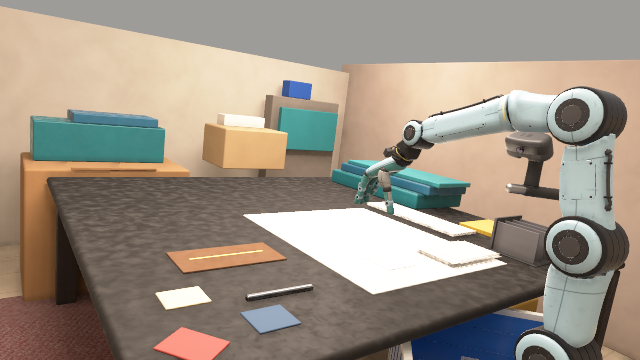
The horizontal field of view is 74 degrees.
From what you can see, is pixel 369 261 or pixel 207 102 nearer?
pixel 369 261

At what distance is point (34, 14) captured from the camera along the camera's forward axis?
2979 mm

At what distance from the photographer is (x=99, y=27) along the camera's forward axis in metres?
3.225

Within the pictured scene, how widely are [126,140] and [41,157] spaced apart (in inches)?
18.81

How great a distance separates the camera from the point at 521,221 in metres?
2.010

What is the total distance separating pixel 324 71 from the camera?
14.806ft

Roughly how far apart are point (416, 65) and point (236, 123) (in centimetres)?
175.5

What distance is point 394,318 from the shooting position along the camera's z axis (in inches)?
45.95

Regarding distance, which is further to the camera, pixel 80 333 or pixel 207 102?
pixel 207 102

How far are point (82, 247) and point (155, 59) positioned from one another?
2501 millimetres

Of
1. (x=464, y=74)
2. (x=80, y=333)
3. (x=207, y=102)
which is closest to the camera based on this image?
(x=80, y=333)

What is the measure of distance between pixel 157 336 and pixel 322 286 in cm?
52.6

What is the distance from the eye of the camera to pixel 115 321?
0.987 meters

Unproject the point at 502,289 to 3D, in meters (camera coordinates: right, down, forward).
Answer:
(0.635, 0.381, 1.475)

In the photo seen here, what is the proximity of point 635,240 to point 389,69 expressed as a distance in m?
2.523

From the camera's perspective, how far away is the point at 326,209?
7.663 feet

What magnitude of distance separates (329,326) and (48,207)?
200.4cm

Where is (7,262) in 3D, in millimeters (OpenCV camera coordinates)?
(-2130, 562, 2890)

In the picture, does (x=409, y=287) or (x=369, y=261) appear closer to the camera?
(x=409, y=287)

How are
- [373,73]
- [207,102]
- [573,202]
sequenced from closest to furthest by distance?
[573,202], [207,102], [373,73]

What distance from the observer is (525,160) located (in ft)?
10.258

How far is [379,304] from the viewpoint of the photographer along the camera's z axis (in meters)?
1.242

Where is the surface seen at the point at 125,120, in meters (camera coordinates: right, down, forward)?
(-1.250, -0.383, 2.726)
